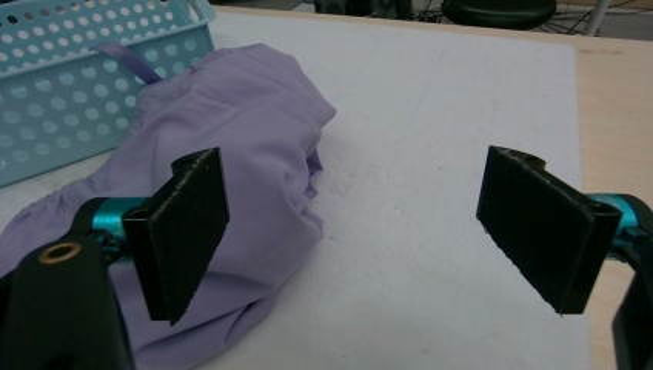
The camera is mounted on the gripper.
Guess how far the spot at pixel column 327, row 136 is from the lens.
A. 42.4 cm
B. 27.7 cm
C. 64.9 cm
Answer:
B. 27.7 cm
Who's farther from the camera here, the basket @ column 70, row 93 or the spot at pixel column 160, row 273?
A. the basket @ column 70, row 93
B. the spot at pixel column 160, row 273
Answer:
A. the basket @ column 70, row 93
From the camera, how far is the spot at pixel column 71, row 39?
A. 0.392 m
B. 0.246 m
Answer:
A. 0.392 m
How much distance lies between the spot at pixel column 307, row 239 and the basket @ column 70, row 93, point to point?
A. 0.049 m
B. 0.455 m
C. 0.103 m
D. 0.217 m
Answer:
D. 0.217 m
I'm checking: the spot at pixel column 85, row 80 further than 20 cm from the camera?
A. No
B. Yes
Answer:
B. Yes
